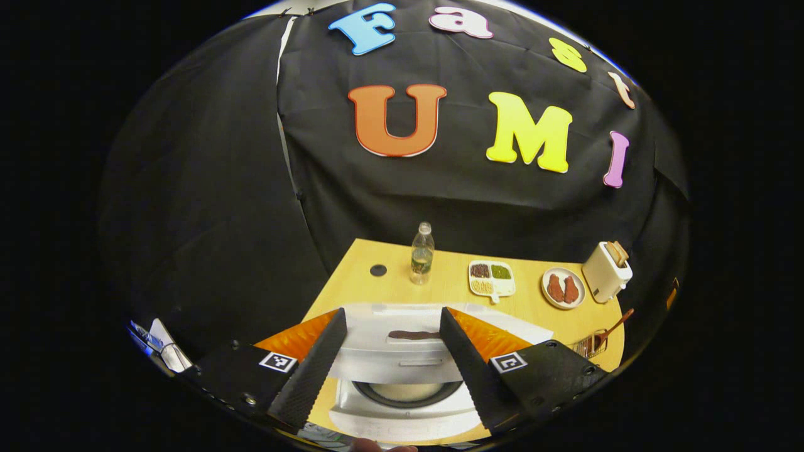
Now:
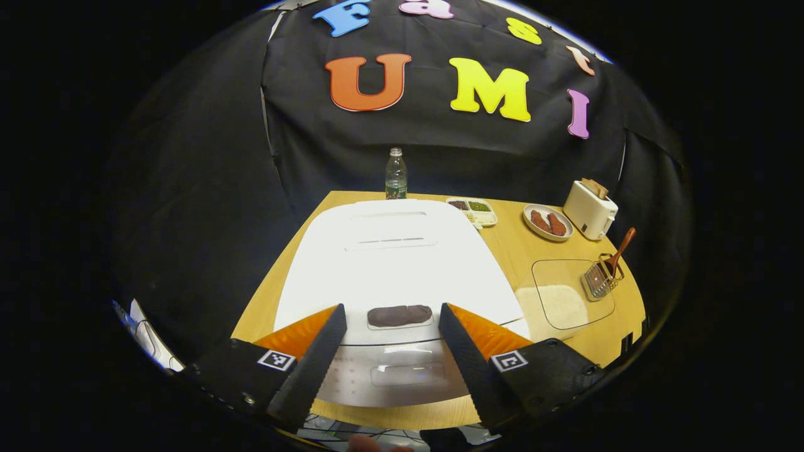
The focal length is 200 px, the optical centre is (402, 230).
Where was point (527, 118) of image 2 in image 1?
[565, 168]
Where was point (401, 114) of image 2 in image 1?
[433, 161]
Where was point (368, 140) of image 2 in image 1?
[396, 190]
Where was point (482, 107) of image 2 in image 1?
[519, 157]
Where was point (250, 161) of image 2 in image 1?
[272, 199]
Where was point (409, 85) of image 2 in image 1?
[443, 126]
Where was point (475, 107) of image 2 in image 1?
[512, 156]
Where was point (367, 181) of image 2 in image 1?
[394, 233]
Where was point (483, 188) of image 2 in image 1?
[508, 246]
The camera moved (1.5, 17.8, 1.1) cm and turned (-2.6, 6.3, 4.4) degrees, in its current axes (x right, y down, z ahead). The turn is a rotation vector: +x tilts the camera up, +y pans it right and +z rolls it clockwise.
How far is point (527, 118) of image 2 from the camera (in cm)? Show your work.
In image 1: (565, 168)
Lens distortion: too large to triangulate
Estimated depth ≈ 54.1 cm
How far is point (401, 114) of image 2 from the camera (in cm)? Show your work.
In image 1: (433, 161)
Lens distortion: too large to triangulate
Estimated depth ≈ 57.9 cm
